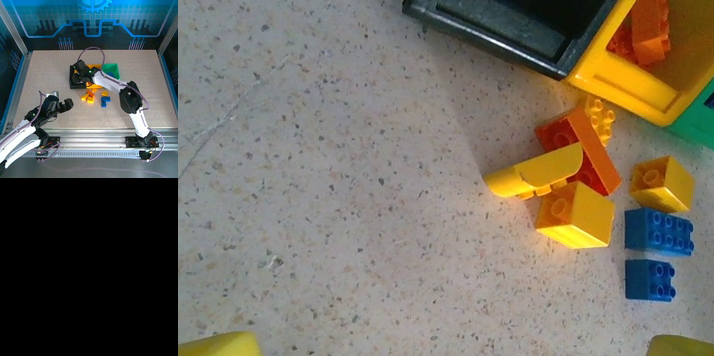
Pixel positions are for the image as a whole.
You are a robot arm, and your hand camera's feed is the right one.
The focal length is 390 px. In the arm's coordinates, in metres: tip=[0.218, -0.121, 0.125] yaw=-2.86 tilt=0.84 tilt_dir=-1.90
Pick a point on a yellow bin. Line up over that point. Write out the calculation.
Yellow bin: at (626, 78)
Going straight down, the gripper lands at: (326, 317)
Offset right in the picture ≈ 0.191 m
Offset up in the picture ≈ 0.162 m
Picture right, in the arm's axes = (cos(yaw), sin(yaw)) = (cos(-2.86), sin(-2.86)) = (-0.961, -0.278)
Picture up, in the arm's axes = (-sin(yaw), cos(yaw)) = (0.278, -0.961)
Move = offset right * picture right + offset up * picture up = 0.191 * (-0.961, -0.278) + 0.162 * (0.278, -0.961) = (-0.139, -0.209) m
Goal = tip + move = (0.218, -0.121) + (-0.139, -0.209) = (0.079, -0.330) m
Length of the move = sqrt((-0.139)^2 + (-0.209)^2) = 0.251 m
Lined up to begin with (within 0.02 m)? 0.251 >= 0.02, so no
